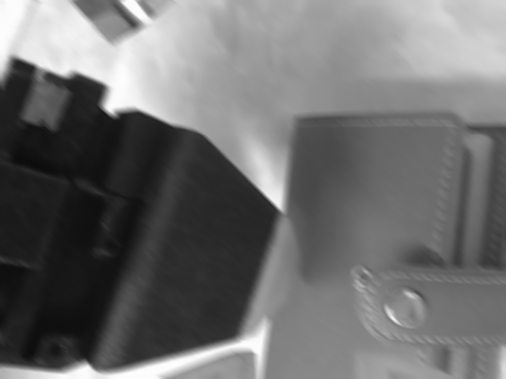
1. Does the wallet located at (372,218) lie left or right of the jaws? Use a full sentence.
Aligning the TCP with the wallet located at (372,218) requires a shift to the right.
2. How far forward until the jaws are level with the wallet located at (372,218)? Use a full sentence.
Moving straight along its axis, the tool tip reaches the level of the wallet located at (372,218) after 6.7 cm.
